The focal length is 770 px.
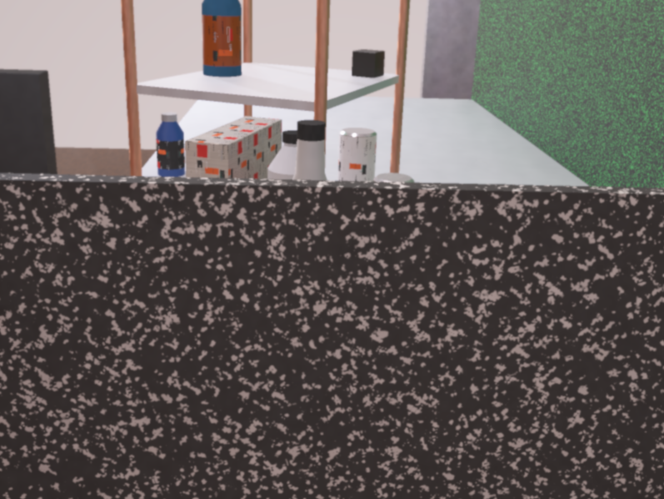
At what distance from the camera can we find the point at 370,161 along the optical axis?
4.380 ft

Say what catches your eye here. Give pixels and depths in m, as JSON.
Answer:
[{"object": "can", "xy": [356, 154], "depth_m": 1.322}, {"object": "block", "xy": [367, 63], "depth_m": 1.152}, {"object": "bottle", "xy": [170, 147], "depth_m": 1.457}]

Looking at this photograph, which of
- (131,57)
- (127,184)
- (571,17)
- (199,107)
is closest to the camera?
(127,184)

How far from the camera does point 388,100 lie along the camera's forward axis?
8.148 ft

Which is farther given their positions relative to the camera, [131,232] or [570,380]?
[570,380]

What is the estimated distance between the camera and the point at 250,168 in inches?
43.82

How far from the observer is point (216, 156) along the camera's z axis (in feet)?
3.40

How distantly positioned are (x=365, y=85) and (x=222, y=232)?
1.775 ft

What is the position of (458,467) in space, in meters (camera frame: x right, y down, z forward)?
(0.112, 0.193, 0.679)

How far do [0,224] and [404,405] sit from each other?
358mm

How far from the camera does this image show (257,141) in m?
1.13

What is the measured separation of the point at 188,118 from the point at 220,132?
3.286 ft

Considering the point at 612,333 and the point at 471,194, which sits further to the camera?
the point at 612,333

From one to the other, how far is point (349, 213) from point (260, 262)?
8.1 cm

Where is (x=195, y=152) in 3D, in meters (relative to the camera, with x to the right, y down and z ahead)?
(-0.186, -0.132, 1.042)

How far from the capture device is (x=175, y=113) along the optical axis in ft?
4.79

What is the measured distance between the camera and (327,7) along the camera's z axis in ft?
2.88

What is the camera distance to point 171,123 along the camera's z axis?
145.4 centimetres
